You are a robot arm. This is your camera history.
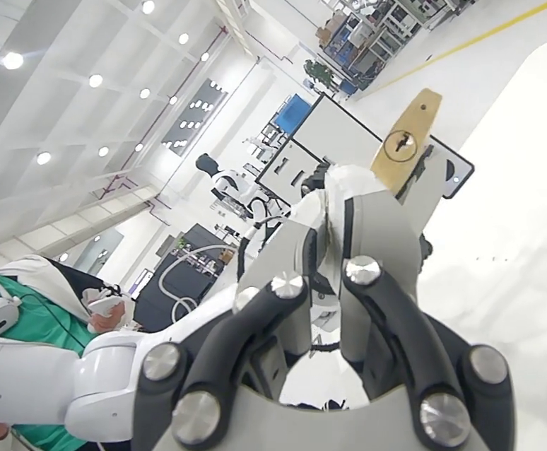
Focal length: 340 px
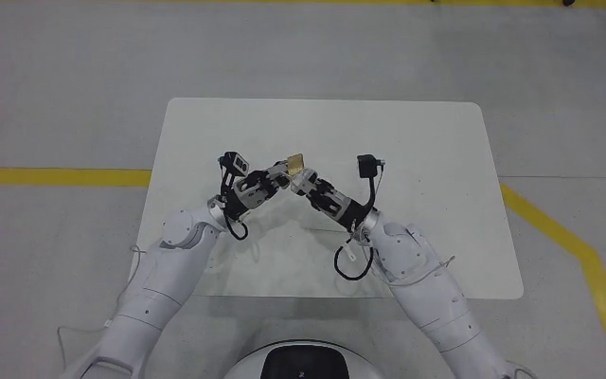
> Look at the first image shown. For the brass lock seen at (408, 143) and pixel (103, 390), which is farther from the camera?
Pixel (103, 390).
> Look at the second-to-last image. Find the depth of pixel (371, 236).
11.4cm.
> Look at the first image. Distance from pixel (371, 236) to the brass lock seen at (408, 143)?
11.4cm.
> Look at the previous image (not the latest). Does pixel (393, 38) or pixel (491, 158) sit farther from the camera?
Pixel (393, 38).
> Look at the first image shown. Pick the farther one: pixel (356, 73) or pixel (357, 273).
Pixel (356, 73).
